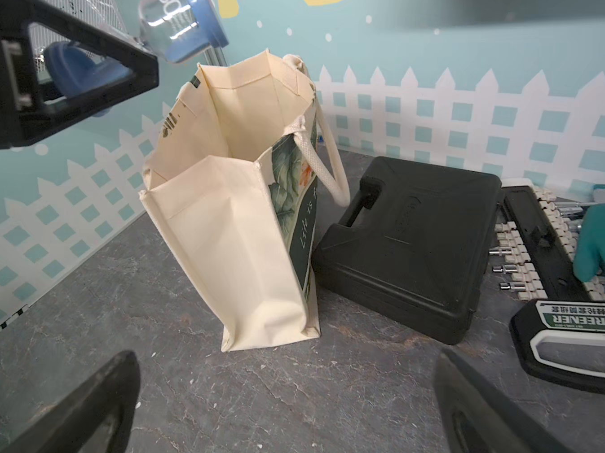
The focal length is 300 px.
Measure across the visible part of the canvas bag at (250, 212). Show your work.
Physical size ~ 38.0 cm
Edge pixels: (204, 65), (292, 342)
Size in the image = sqrt((292 - 204)**2 + (342 - 65)**2) = 291 px
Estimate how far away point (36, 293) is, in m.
0.638
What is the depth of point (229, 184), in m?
0.272
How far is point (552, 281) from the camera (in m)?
0.354
